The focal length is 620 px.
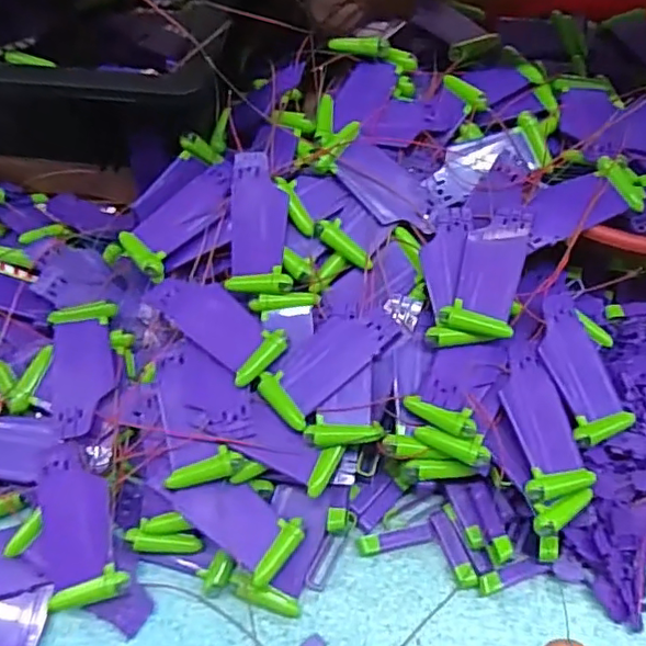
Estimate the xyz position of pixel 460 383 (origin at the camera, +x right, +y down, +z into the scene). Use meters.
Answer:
(0.081, 0.035, 0.359)

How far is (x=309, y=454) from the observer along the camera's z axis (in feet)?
1.214

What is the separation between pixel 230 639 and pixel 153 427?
0.129 meters

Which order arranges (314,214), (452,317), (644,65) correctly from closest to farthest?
1. (452,317)
2. (314,214)
3. (644,65)

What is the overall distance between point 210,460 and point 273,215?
153 mm

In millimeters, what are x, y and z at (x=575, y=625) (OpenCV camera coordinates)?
(147, 176, 357)

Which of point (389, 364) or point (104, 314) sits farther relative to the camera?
point (104, 314)

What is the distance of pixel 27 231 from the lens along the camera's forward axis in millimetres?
458

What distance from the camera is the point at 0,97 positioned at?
17.08 inches

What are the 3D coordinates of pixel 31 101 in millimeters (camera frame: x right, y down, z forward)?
(-196, -150, 430)

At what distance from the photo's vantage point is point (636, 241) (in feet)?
1.257

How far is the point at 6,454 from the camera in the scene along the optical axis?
0.391 m

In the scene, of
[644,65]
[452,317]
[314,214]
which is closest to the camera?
[452,317]

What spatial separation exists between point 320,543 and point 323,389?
0.299 feet

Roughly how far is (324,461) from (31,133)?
311 mm

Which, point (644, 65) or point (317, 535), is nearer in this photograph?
point (317, 535)

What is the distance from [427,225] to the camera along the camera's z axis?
394 mm

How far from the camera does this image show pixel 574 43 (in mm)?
491

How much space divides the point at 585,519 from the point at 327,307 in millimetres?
200

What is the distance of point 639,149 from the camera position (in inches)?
16.53

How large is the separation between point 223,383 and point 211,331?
35 mm

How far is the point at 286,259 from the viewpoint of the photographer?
395 mm

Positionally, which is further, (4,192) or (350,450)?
(4,192)
